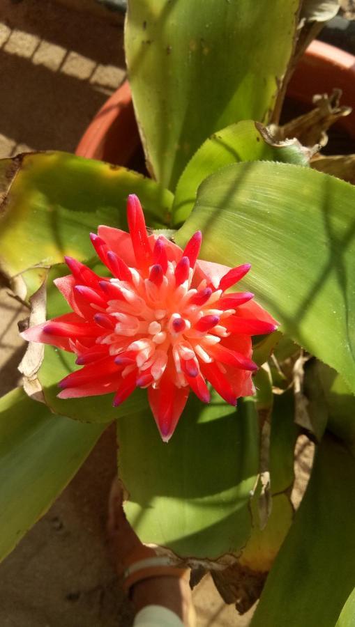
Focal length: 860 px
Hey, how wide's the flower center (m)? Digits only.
0.060
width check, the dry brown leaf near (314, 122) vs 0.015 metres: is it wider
yes
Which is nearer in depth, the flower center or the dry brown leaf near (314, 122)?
flower center
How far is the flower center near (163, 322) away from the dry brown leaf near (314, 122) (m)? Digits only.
0.252
